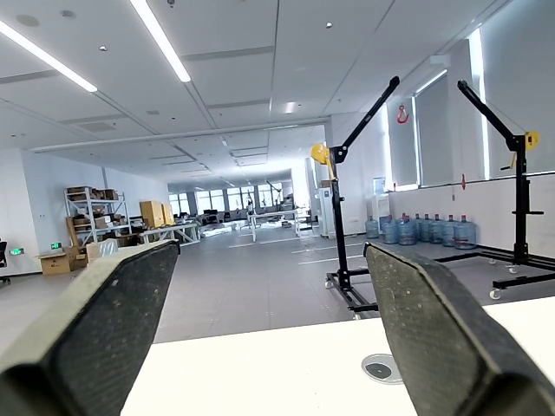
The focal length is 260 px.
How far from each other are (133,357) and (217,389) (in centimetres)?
29.9

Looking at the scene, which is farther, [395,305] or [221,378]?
[221,378]

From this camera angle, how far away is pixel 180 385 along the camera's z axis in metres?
0.334

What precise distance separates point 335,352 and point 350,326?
0.078 metres

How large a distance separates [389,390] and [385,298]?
0.264 metres

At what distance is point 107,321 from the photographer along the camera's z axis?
0.058 m

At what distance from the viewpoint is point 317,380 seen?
1.022 feet

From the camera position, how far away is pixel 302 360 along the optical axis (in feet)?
1.164

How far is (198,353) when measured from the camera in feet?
1.328

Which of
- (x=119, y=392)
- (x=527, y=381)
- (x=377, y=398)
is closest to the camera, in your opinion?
(x=527, y=381)

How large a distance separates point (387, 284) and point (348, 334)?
36.2cm

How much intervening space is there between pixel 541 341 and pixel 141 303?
0.465 metres

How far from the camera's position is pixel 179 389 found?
1.066 ft

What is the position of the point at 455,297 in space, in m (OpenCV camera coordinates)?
(0.038, 0.015, 0.057)

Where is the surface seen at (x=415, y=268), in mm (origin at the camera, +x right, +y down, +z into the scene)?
(34, 10, 65)

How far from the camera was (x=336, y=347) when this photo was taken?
0.373 metres

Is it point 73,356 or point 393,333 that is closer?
point 73,356

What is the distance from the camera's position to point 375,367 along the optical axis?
12.67 inches

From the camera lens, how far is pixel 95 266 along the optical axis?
0.208ft

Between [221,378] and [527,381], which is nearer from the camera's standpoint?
[527,381]

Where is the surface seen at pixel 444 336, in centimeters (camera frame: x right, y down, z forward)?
(3.5, 2.3, 5.5)

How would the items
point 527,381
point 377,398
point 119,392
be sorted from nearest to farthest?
point 527,381
point 119,392
point 377,398
